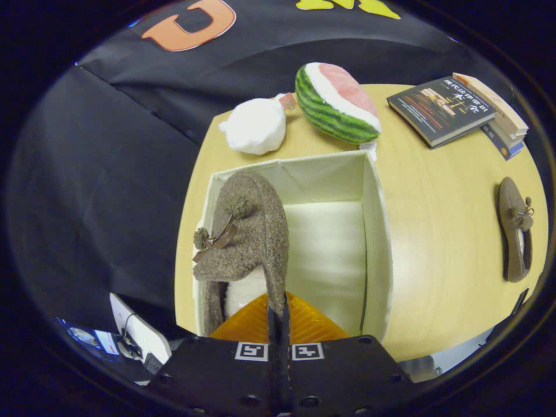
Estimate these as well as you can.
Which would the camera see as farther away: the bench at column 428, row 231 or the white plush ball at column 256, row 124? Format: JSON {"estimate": "white plush ball"}
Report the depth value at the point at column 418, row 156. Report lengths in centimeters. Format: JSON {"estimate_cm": 28.8}
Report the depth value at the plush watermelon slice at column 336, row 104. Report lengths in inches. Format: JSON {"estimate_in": 10.5}
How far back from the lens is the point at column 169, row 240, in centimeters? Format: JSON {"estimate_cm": 78.8}
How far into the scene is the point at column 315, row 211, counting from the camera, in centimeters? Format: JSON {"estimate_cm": 32.0}
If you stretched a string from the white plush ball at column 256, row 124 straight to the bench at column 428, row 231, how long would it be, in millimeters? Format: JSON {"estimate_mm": 401}
